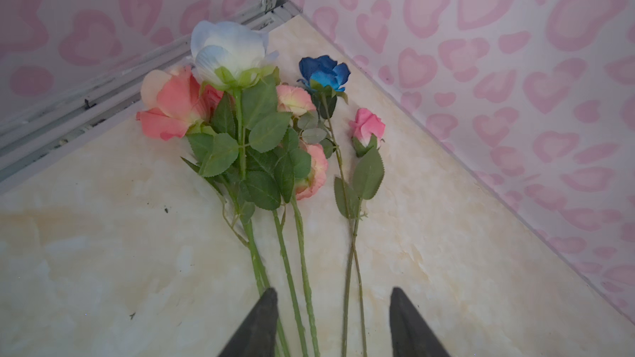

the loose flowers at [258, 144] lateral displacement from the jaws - left 78 mm
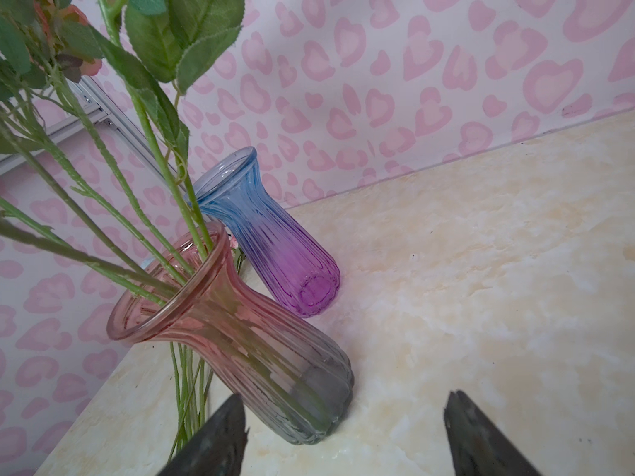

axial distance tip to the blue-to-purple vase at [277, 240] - 261 mm
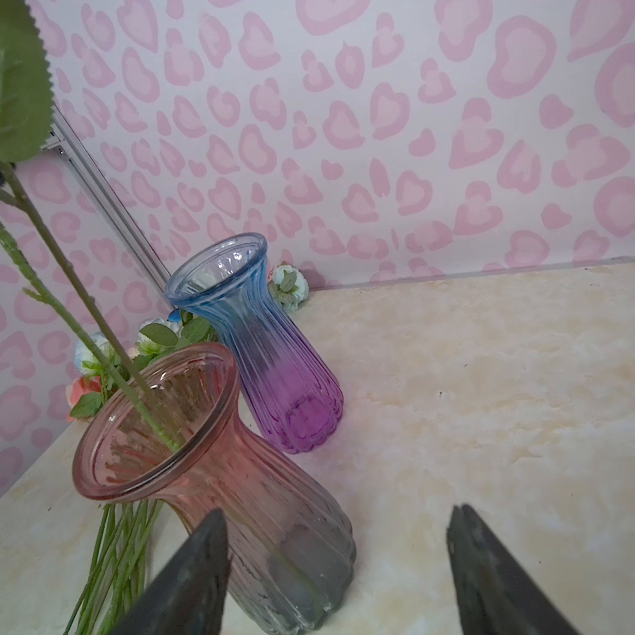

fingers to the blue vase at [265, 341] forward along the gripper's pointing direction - 244 mm
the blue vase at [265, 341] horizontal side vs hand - left
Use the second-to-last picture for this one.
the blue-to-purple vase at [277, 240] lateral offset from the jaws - left 88 mm
